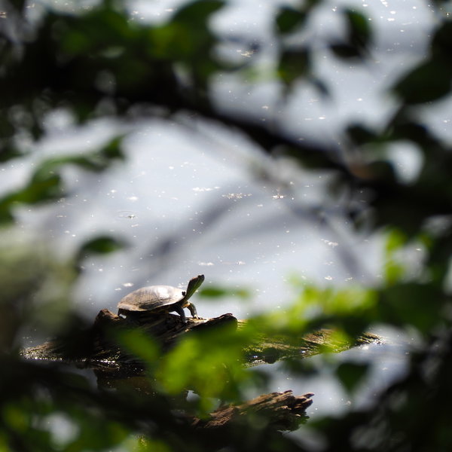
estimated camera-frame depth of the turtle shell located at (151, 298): 2.90 m
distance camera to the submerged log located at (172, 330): 2.86 m
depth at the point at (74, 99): 1.20 m
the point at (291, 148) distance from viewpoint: 1.18 m
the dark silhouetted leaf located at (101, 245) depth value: 1.18 m
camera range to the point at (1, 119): 1.22 m
